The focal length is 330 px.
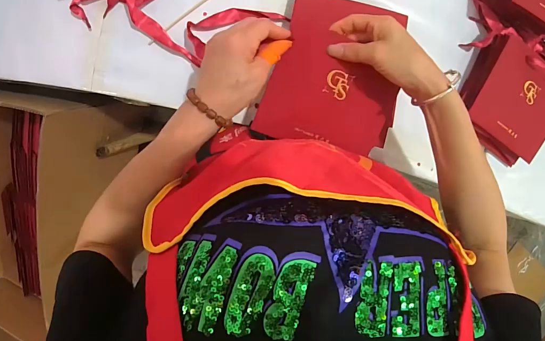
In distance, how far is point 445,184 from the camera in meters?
0.305

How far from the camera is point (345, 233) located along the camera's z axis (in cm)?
18.1

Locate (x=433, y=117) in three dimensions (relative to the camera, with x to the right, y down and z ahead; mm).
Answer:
(156, -55, 292)

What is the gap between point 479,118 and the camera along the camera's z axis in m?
0.374

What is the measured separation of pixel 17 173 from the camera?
673 mm

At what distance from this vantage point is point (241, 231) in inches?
6.88

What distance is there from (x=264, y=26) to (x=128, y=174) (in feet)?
0.613

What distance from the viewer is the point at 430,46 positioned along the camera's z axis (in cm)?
39.4

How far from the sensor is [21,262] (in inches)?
27.86

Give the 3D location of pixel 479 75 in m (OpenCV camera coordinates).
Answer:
(0.279, -0.138, 0.370)

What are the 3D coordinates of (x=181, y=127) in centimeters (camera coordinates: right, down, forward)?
(-8.3, -4.0, 29.1)

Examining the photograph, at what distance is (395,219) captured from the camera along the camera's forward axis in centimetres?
19.2

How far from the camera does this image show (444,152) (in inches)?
11.70
